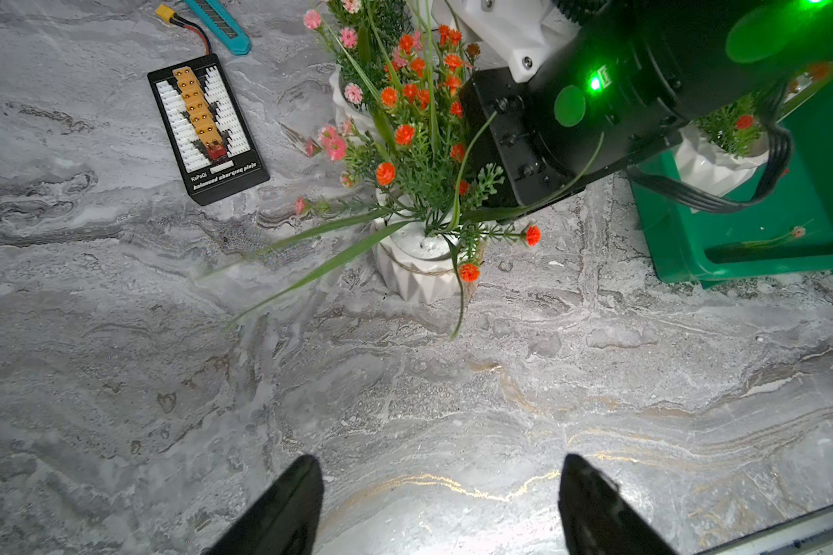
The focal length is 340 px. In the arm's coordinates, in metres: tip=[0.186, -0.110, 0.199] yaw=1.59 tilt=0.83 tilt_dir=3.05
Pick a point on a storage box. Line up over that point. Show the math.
Storage box: pixel (751, 266)
Going straight down, the gripper lands at: (415, 441)
Offset right in the image ~ 0.268 m
Offset up in the image ~ 0.124 m
Image right, in the arm's axes = (cos(yaw), sin(yaw)) = (cos(1.59), sin(1.59)) = (-0.019, 1.000)
Image up, in the arm's axes = (-sin(yaw), cos(yaw)) = (-1.000, -0.019)
Move = offset right * image right + offset up * image up = 0.268 * (-0.019, 1.000) + 0.124 * (-1.000, -0.019) = (-0.129, 0.266) m
New position = tip + move = (0.186, -0.110) + (-0.129, 0.266) = (0.057, 0.156) m
Distance to move = sqrt((-0.129)**2 + 0.266**2) = 0.296 m
Already lined up (within 0.02 m)? 0.296 >= 0.02, so no
